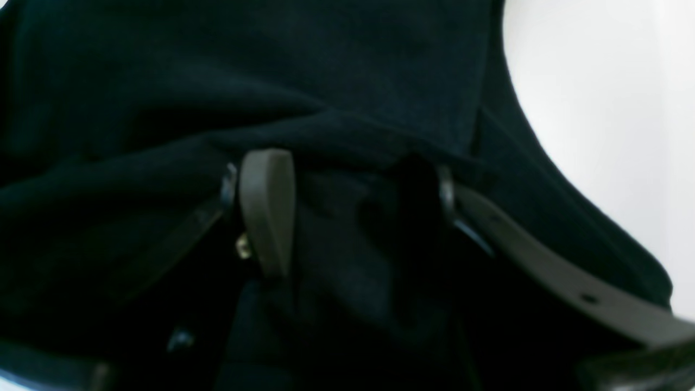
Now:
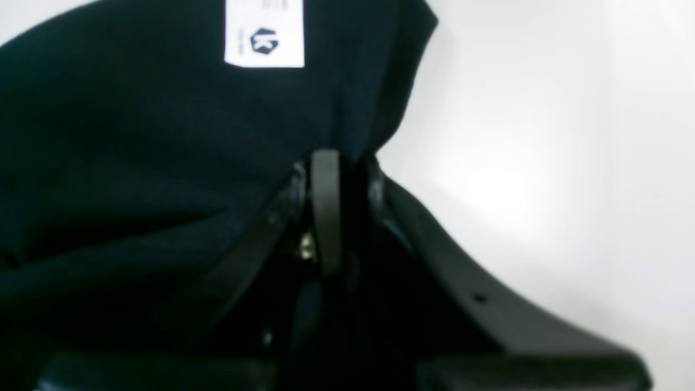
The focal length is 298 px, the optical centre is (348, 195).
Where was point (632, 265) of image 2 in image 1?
[684, 198]
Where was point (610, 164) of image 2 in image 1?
[667, 111]
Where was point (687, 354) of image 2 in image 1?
out of view
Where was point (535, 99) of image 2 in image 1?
[604, 51]
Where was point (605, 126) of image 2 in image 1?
[663, 78]
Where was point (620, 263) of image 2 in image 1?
[674, 195]
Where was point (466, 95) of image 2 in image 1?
[543, 44]
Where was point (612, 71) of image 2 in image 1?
[669, 32]
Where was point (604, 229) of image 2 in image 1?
[661, 166]
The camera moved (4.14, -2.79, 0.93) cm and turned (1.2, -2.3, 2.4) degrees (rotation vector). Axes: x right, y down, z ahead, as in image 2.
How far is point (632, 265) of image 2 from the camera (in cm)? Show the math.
In image 1: (684, 198)
Lens distortion: too large to triangulate
Depth ≈ 10.6 cm
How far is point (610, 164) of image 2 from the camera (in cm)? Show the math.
In image 1: (667, 111)
Lens distortion: small
Without the rotation = (667, 111) rotated by (-1.2, 2.3, -2.4) degrees = (688, 100)
Shift in x = 688 − 610 = 78 px
Pixels from centre = 688 − 348 = 340 px
Depth = (focal length × move right − pixels from centre × move ahead) / shift = (298 × 4.14 − 340 × 0.93) / 78 = (1233.72 − 316.2) / 78 = 917.52 / 78 = 11.8 cm
